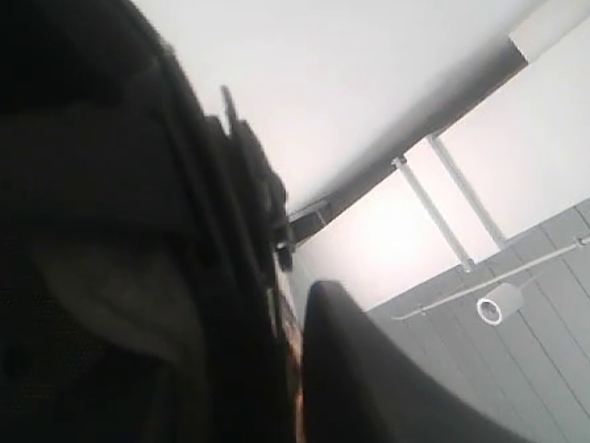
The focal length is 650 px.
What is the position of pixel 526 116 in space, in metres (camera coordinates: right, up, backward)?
(0.753, 0.344, -2.154)

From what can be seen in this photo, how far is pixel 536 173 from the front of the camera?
86.49 inches

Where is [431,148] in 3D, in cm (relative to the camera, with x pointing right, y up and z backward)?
(52.2, 28.2, -250.6)

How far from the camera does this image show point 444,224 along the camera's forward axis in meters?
2.590

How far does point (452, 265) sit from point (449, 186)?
332mm

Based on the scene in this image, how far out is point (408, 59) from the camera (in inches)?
73.19

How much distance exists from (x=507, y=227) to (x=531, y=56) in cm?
60.6

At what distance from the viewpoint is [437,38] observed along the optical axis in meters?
1.813

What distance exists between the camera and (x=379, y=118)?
2281 mm

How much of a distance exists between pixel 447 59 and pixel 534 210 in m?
0.614

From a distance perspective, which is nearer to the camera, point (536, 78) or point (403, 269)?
point (536, 78)

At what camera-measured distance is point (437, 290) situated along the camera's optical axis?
3487mm

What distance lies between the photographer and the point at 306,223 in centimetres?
353.2

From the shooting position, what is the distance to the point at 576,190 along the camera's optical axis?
2094 mm

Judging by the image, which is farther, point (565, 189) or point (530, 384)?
point (530, 384)

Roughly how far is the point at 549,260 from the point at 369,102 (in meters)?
1.307

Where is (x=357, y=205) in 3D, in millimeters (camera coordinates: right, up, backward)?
(283, 76, -2959)

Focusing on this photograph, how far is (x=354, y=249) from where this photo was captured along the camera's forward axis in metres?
3.085

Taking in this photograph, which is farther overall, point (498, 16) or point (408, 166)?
point (408, 166)

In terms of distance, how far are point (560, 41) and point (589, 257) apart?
42.58 inches

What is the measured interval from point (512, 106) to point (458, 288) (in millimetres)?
1365
